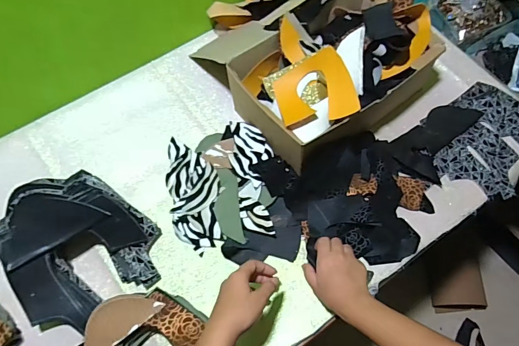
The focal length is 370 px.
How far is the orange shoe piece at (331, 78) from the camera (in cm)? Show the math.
Edges: (277, 104), (351, 78)
True size ≈ 12.5 cm
Size in pixels = √((351 − 277)² + (104 − 78)²) = 78 px
Distance from the camera = focal length × true size ÷ size in pixels = 370 × 12.5 ÷ 78 = 59.3 cm
